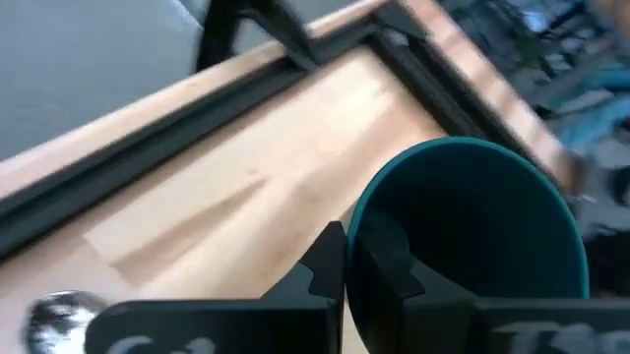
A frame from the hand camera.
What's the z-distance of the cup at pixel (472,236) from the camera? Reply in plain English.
Close to 14.1 centimetres.
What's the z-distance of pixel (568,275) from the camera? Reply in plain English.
Close to 10.4 centimetres.
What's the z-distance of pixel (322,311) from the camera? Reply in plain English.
Close to 3.5 centimetres.
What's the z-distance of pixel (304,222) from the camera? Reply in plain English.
Close to 22.8 centimetres.
